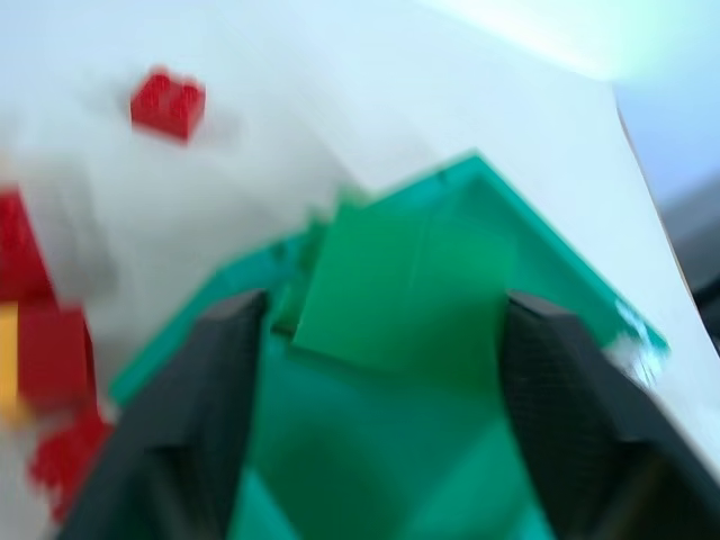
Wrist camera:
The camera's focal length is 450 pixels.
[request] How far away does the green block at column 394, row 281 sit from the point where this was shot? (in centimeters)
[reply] Close to 9.2 cm.
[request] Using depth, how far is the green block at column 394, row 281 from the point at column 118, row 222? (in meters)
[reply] That's roughly 0.185 m.
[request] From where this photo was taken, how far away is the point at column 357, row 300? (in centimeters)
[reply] Looks like 9.0 cm.
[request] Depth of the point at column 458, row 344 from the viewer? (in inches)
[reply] The point at column 458, row 344 sits about 3.5 in away.
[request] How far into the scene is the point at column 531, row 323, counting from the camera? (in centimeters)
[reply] I'd estimate 8.0 cm.
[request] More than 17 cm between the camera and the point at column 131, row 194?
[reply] yes
